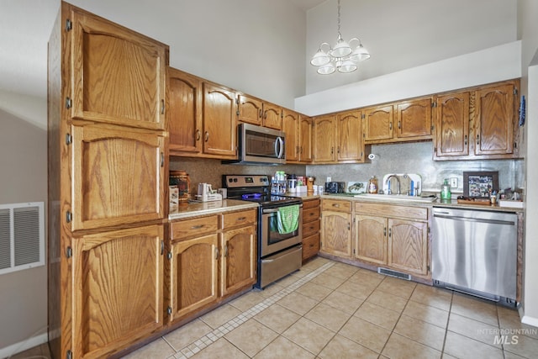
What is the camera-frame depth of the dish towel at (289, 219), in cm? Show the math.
Edges: (288, 205), (288, 233)
Physical size across the view ≈ 32.5 cm
Size in pixels = 233 − 205 = 28 px
Focal length ≈ 240 px
Distance = focal length × physical size / size in pixels = 240 × 32.5 / 28 = 278.6 cm
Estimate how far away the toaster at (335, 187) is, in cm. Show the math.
Edges: (324, 187), (345, 187)
Physical size across the view ≈ 33.5 cm
Size in pixels = 345 − 324 = 21 px
Distance = focal length × physical size / size in pixels = 240 × 33.5 / 21 = 382.9 cm
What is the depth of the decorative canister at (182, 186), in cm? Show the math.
Edges: (179, 170), (180, 203)
Physical size across the view ≈ 33.0 cm
Size in pixels = √((180 − 179)² + (203 − 170)²) = 33 px
Distance = focal length × physical size / size in pixels = 240 × 33.0 / 33 = 240.0 cm
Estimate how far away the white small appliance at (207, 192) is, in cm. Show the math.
Edges: (195, 195), (222, 195)
Physical size across the view ≈ 29.1 cm
Size in pixels = 222 − 195 = 27 px
Distance = focal length × physical size / size in pixels = 240 × 29.1 / 27 = 258.7 cm
